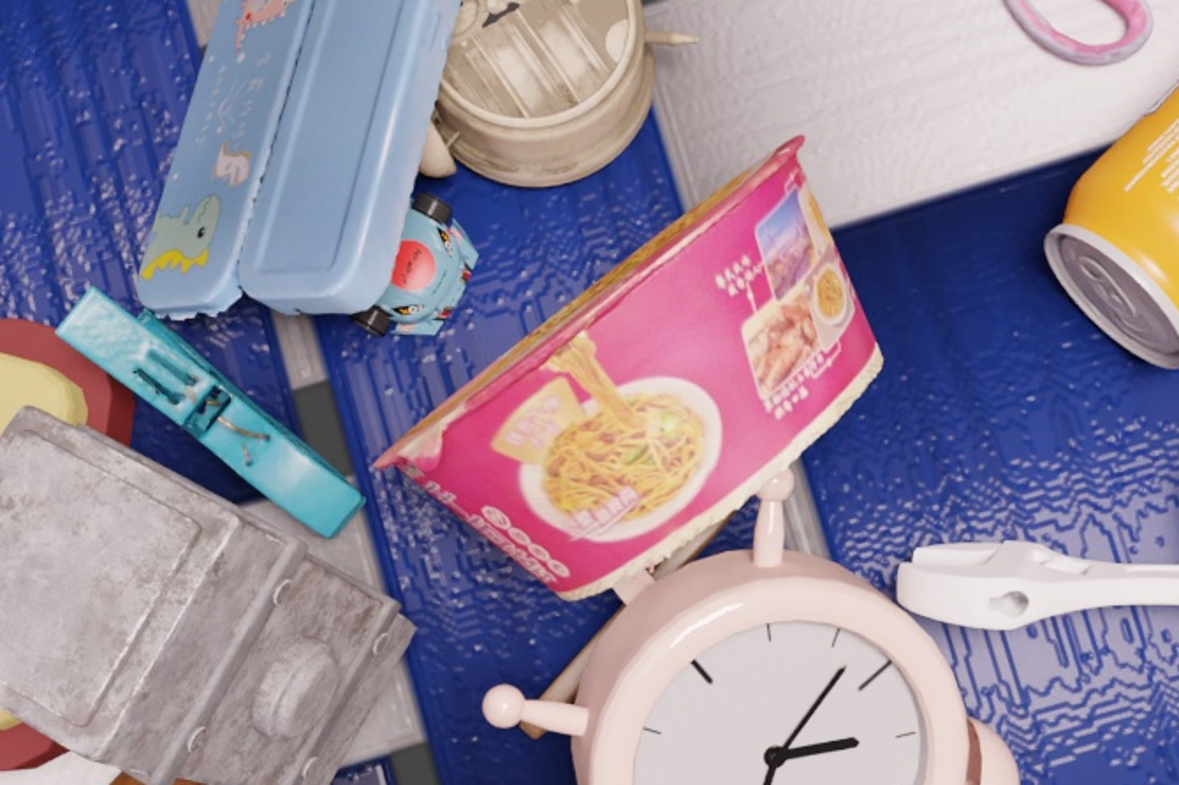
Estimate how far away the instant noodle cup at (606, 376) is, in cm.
54.3
